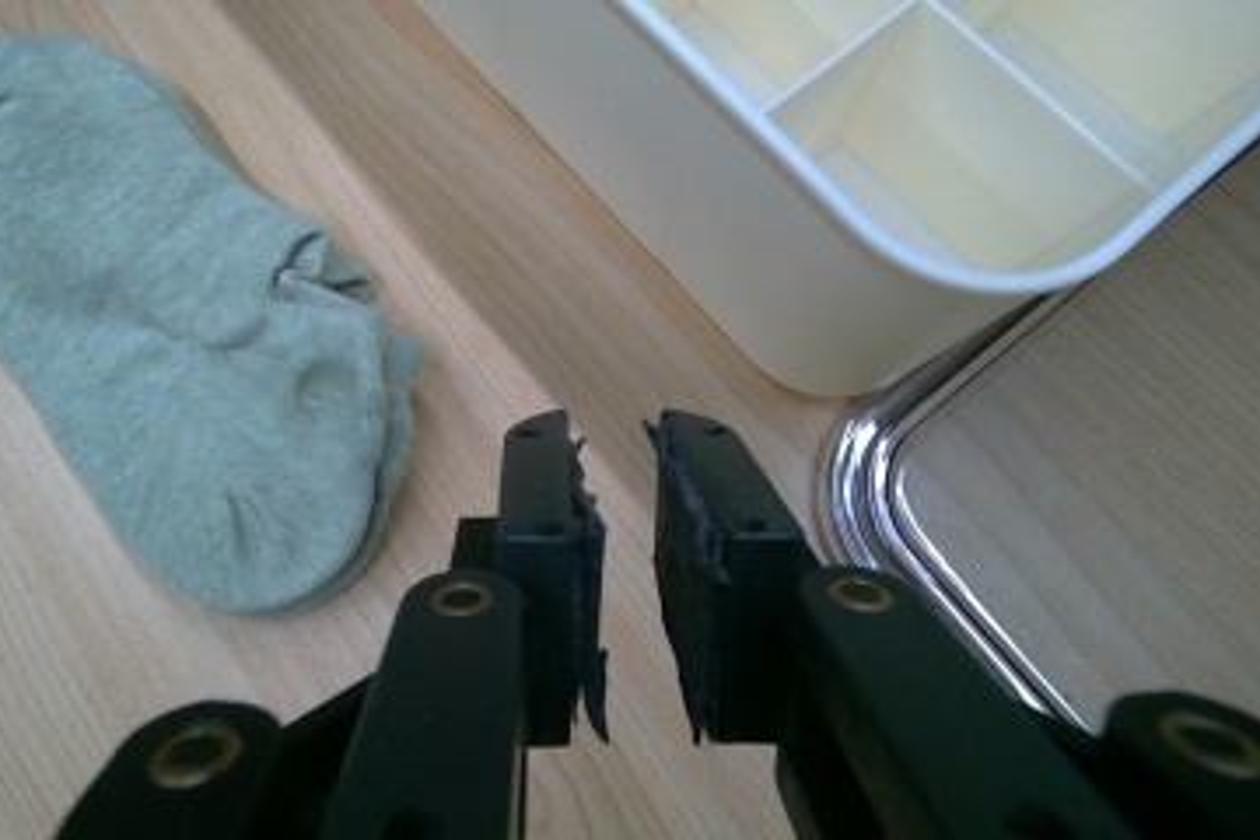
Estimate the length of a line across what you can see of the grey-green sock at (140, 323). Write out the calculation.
Real span ≈ 8.0 cm
Edges: (32, 401), (294, 214)
Span in the image = √((294 − 32)² + (401 − 214)²) = 322 px
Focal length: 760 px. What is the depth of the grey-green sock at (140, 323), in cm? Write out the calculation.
Distance = focal length × real span ÷ span in the image = 760 × 8.0 ÷ 322 = 18.9 cm
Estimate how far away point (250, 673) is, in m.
0.169
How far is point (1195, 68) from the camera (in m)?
0.179
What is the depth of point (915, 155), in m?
0.180
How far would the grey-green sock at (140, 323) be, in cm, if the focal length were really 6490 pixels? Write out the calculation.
Distance = focal length × real span ÷ span in the image = 6490 × 8.0 ÷ 322 = 161.2 cm
